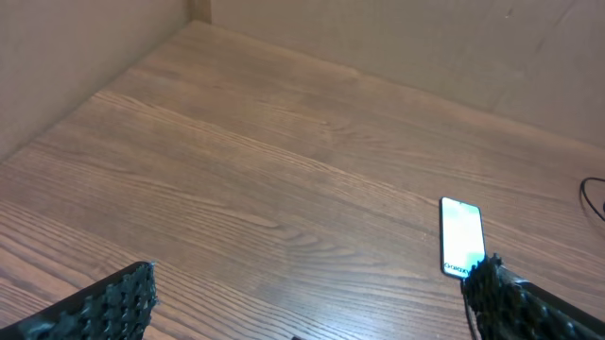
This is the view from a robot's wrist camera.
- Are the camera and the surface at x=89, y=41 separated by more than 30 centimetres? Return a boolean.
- true
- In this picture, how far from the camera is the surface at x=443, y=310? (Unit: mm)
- around 455 millimetres
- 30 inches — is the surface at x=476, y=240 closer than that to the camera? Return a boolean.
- true
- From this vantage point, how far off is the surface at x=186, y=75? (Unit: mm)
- around 710 millimetres
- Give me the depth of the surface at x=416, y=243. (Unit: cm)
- around 52.1 centimetres
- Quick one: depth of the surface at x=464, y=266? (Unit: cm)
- around 50.2 centimetres
